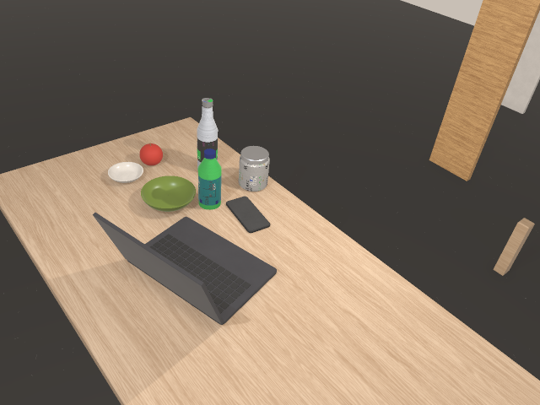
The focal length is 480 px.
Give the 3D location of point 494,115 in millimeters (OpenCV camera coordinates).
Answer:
(1157, -451, 2496)

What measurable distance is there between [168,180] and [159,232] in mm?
193

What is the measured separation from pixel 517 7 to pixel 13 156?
8.639 ft

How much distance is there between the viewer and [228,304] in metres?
1.056

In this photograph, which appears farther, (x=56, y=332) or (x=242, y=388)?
(x=56, y=332)

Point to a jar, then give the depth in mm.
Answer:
(254, 168), 1346 mm

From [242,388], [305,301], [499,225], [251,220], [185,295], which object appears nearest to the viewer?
[242,388]

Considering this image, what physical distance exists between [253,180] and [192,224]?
0.229 metres

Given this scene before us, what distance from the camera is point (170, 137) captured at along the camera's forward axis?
1.602 meters

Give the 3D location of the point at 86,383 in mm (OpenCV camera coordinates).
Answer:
(-614, 606, 1618)

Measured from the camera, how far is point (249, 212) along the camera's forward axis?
4.316ft

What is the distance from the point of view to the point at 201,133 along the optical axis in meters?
1.367

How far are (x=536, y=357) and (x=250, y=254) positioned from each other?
4.387 feet

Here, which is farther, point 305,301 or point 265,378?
point 305,301

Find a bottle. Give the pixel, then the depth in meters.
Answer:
(209, 181), 1.264 meters

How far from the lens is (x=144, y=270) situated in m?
1.102

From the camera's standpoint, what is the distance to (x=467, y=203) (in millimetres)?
2591

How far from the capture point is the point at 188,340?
99.0cm

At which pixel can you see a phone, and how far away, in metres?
[247,214], 1.307 metres

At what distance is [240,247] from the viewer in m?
1.199
